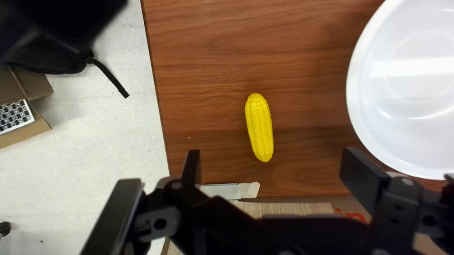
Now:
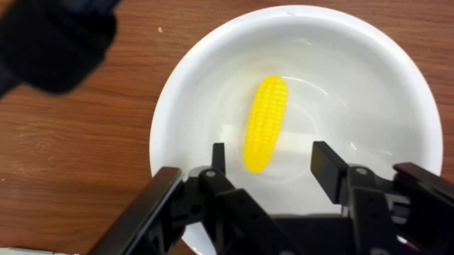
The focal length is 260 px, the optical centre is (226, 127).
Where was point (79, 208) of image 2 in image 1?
[252, 149]
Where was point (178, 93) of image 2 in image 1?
[371, 44]
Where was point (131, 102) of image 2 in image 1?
[286, 58]
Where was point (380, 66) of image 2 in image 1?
out of view
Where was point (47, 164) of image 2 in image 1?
[222, 120]
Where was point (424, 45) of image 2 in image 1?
out of view
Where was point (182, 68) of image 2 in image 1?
[376, 22]
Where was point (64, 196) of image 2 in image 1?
[238, 142]
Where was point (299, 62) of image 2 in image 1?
out of view
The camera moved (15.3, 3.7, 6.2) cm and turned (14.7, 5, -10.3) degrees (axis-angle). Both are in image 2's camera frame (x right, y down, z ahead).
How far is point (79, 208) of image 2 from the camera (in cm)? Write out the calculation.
In image 1: (252, 149)
Lens distortion: small
Corrected for the turn = (252, 149) rotated by (-14.7, -5, 10.3) degrees = (219, 221)
Disparity in x = 219 - 79 = 140 px
Pixels from centre = 219 - 226 = -7 px
Depth = (focal length * move right - pixels from centre * move ahead) / disparity = (260 * 15.3 - (-7) * 6.2) / 140 = (3978 - (-43.4)) / 140 = 4021.4 / 140 = 28.7 cm
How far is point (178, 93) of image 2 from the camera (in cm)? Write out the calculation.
In image 1: (371, 44)
Lens distortion: small
Corrected for the turn = (371, 44) rotated by (-14.7, -5, 10.3) degrees = (344, 138)
Disparity in x = 344 - 178 = 166 px
Pixels from centre = 344 - 226 = 118 px
Depth = (focal length * move right - pixels from centre * move ahead) / disparity = (260 * 15.3 - 118 * 6.2) / 166 = (3978 - 731.6) / 166 = 3246.4 / 166 = 19.6 cm
